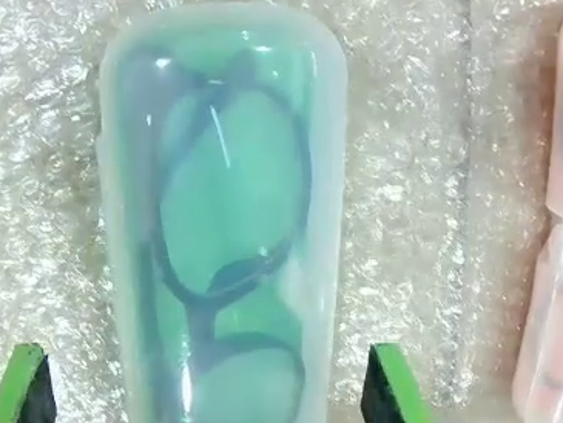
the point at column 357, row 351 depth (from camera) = 7 inches
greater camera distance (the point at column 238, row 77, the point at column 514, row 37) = the point at column 514, row 37
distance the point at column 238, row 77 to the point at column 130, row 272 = 2 inches
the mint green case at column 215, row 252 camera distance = 5 inches
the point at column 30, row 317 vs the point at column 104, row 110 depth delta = 1 inch
